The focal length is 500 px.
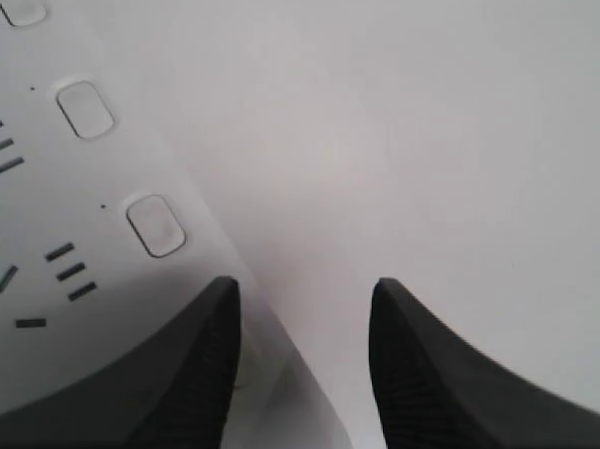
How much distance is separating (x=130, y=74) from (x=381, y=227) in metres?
0.111

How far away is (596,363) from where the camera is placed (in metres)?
0.192

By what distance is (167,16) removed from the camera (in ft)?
0.632

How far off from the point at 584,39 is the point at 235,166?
0.168 meters

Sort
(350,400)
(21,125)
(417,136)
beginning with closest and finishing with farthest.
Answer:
(21,125) < (350,400) < (417,136)

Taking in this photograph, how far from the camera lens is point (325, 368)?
17.6 centimetres

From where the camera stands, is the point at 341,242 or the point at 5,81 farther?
the point at 341,242

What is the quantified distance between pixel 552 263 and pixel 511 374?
5.41 inches

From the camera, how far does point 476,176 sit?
0.656ft

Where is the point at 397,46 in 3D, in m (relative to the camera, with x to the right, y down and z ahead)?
(0.041, -0.075, 0.206)

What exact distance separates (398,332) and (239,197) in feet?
0.332

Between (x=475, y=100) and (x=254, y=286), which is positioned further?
(x=475, y=100)

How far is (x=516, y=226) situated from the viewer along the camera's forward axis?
0.651 ft

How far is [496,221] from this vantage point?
7.77 inches

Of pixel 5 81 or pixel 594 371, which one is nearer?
pixel 5 81

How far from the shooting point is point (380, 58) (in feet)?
0.668

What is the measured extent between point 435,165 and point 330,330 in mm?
77

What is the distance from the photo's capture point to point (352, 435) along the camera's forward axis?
6.79 inches

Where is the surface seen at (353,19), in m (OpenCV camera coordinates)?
(0.022, -0.086, 0.205)

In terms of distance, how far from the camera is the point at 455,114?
204mm

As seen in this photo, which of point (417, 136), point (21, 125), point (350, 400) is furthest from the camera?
point (417, 136)

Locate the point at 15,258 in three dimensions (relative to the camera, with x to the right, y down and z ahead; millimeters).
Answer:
(-77, 9, 136)

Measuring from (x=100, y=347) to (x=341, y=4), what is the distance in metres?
0.160
